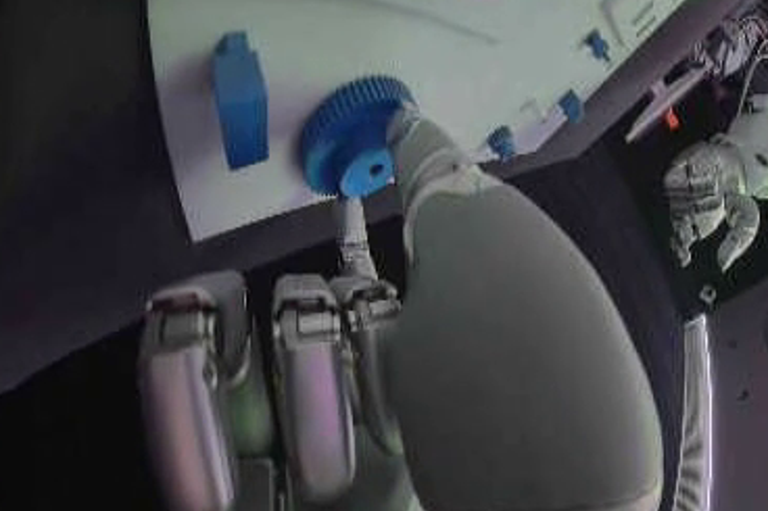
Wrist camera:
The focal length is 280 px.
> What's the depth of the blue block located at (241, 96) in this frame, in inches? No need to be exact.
2
